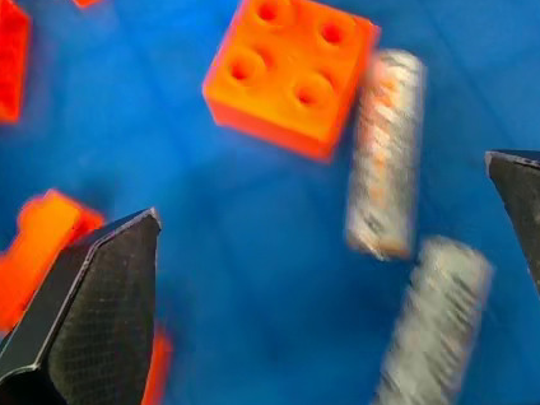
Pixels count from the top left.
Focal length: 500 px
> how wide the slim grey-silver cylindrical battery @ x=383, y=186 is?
1.6 cm
